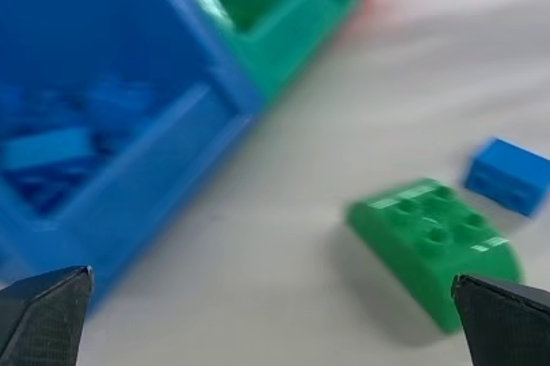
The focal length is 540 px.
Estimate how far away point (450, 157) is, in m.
0.239
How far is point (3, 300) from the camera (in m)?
0.077
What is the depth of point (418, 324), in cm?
17.7
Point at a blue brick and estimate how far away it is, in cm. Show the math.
Pixel: (505, 172)
Edge pixels: (473, 160), (549, 193)
Apparent size = √((549 − 473)² + (193 − 160)²) = 83 px
Real size ≈ 3.1 cm
Depth = focal length × real size / apparent size = 540 × 3.1 / 83 = 20.2 cm
